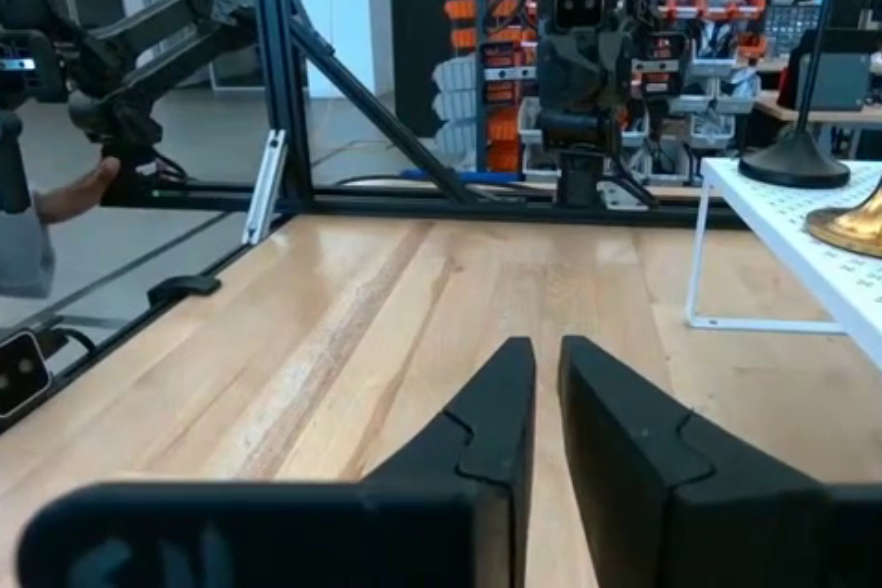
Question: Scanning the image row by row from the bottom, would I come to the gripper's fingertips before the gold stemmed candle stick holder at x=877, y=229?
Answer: yes

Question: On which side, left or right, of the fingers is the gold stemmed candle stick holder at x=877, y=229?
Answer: right

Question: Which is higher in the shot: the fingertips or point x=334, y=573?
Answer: the fingertips

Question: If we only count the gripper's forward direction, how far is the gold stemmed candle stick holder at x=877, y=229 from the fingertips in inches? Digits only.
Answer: 6.4

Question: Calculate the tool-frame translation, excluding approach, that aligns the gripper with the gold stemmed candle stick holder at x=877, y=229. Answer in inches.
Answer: right 6.6, down 1.1

